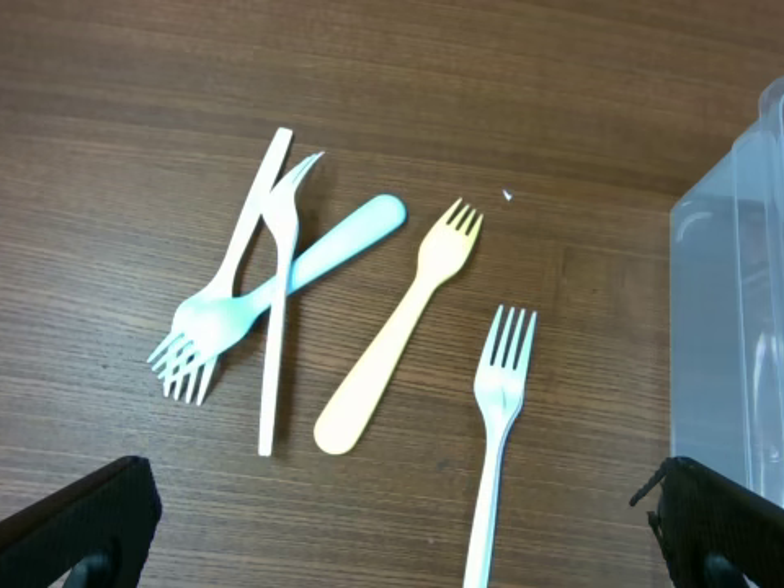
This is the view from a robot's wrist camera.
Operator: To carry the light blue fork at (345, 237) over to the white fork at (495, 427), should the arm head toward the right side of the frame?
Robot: yes
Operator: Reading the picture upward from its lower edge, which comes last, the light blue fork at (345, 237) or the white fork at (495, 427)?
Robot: the light blue fork
